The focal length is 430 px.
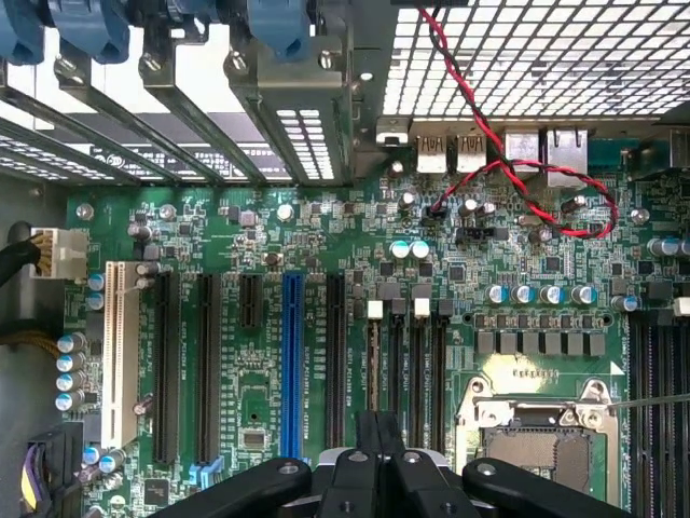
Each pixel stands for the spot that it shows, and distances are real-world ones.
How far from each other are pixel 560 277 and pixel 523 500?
14.2 cm

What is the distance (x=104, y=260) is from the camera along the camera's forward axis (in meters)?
0.210

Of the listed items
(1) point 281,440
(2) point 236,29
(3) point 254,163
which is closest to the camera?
(2) point 236,29

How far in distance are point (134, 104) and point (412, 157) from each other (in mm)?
129

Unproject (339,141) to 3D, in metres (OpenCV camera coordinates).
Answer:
(-0.002, -0.041, 0.143)

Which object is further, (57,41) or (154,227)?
(154,227)

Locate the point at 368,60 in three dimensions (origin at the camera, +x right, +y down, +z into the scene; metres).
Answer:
(0.007, -0.061, 0.126)

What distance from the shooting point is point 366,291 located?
0.679ft

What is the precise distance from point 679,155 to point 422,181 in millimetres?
109

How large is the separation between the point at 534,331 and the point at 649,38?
128 millimetres

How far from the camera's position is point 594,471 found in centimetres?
20.1

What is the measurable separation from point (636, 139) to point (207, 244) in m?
0.207

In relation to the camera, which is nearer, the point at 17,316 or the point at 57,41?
the point at 57,41

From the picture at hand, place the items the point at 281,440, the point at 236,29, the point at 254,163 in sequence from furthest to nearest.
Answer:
the point at 281,440
the point at 254,163
the point at 236,29

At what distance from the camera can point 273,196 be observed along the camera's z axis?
0.210 metres

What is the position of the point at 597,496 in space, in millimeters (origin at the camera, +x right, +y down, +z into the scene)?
(121, 111, 201)

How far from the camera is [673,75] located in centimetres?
13.4

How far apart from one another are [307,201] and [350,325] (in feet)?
0.211

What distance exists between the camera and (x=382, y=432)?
0.127m

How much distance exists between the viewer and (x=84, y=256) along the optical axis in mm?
206

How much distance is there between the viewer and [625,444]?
201mm

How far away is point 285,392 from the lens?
19.8 centimetres

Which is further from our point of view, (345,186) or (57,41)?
(345,186)
